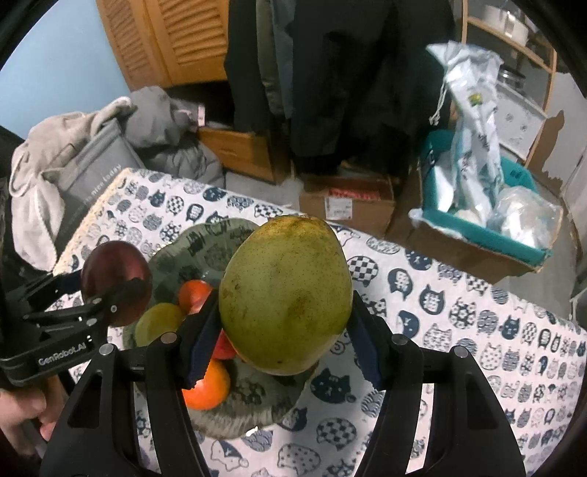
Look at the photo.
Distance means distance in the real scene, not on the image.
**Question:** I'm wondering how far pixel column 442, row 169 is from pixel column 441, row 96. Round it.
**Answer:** around 7 in

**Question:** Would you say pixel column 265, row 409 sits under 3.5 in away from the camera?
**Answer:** no

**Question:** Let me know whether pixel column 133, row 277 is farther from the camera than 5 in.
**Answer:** yes

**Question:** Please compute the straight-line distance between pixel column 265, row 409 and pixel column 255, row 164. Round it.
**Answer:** around 29 in

